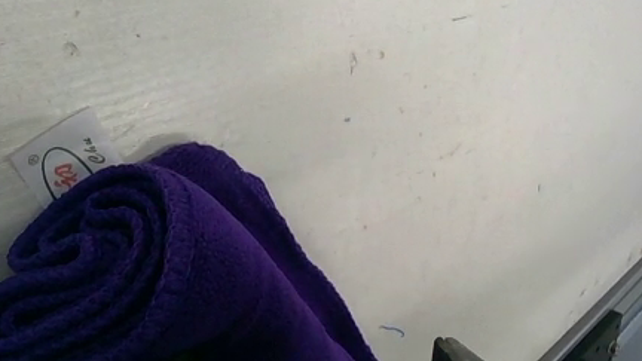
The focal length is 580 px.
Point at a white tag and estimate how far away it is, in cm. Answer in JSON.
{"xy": [73, 149], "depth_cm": 14.5}
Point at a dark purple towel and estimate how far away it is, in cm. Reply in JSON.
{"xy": [168, 256], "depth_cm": 12.3}
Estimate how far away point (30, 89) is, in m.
0.13
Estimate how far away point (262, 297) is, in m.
0.14
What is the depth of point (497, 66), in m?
0.27
